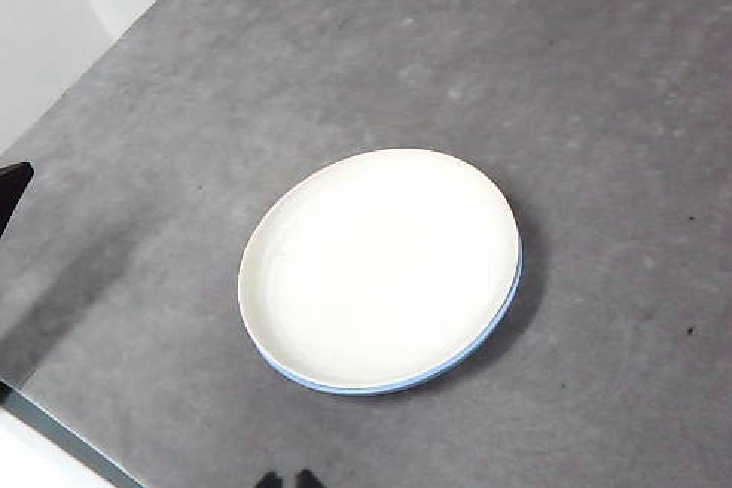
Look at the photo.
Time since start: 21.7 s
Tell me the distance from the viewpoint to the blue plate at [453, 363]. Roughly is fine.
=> 41 cm
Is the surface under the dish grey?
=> Yes, the surface is a mottled grey.
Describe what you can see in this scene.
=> A round, white plate with a blue outer side sits on a mottled grey surface, with nothing on it. Dark tips show at the bottom edge, and another dark shape pokes in from the left. There are pale areas in the upper left and lower left corners.
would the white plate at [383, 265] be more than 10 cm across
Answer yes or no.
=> Yes
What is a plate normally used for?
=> A plate is normally used for holding or serving food.
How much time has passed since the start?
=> 21.7 seconds have passed since the start.
